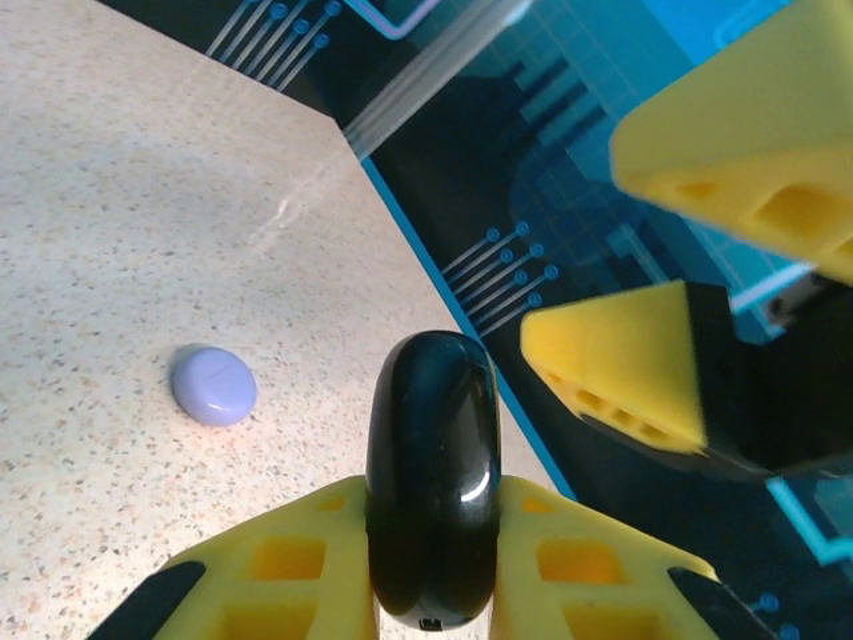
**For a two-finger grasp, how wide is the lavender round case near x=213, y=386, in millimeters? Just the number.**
48

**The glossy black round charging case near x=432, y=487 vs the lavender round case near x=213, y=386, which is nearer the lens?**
glossy black round charging case

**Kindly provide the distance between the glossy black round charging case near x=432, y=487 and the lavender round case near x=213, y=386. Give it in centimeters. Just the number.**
25.8

